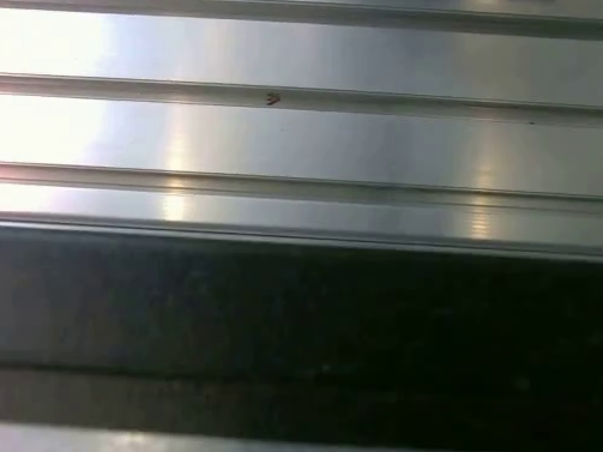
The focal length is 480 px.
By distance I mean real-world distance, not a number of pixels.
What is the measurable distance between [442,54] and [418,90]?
0.020 m

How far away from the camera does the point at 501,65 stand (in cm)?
20.9

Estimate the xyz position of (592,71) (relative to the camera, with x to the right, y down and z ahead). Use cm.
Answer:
(12.7, -6.8, 20.9)

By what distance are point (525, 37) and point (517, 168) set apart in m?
0.062

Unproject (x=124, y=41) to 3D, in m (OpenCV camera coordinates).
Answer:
(-0.078, -0.082, 0.210)

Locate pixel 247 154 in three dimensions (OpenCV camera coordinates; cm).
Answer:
(-2.2, -3.0, 19.9)

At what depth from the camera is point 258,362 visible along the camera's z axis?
202 millimetres

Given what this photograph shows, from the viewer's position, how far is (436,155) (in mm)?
200

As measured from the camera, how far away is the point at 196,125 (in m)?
0.202

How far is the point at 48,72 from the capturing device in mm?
207

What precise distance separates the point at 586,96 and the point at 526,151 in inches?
1.52

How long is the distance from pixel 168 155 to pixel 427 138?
0.109m

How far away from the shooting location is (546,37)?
0.211m

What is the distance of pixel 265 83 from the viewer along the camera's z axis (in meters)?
0.208

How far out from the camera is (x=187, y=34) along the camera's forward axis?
0.210 meters

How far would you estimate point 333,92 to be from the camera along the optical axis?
0.208 meters

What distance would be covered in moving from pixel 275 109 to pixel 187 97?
3.8 cm
